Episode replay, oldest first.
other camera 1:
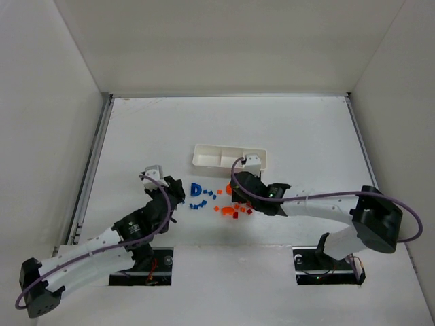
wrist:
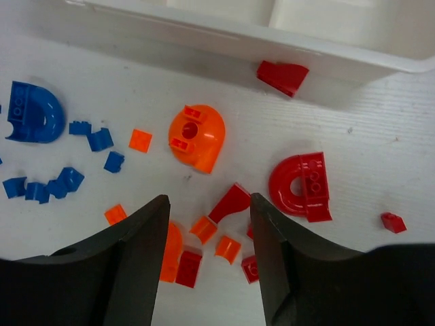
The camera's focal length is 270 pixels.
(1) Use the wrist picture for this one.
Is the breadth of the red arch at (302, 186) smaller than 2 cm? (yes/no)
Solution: No.
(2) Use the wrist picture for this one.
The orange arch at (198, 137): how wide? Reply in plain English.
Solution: The width across the orange arch at (198, 137) works out to 4.2 cm.
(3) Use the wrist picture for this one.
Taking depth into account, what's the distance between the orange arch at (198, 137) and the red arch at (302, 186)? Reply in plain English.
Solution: Measured in 3D, the distance from the orange arch at (198, 137) to the red arch at (302, 186) is 8.2 cm.
